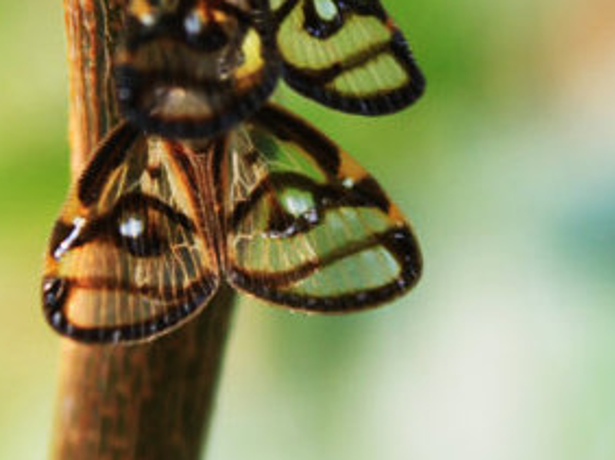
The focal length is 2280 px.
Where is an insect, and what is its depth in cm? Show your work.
Location: (219, 232)
Opposite edges: (49, 249), (402, 214)
Apparent span = √((402 - 49)² + (249 - 214)²) = 355 px
True span ≈ 1.5 cm
Distance = focal length × true span / apparent span = 2280 × 1.5 / 355 = 9.6 cm
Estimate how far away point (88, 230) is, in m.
0.095
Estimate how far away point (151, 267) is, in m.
0.095
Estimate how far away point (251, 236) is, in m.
0.097
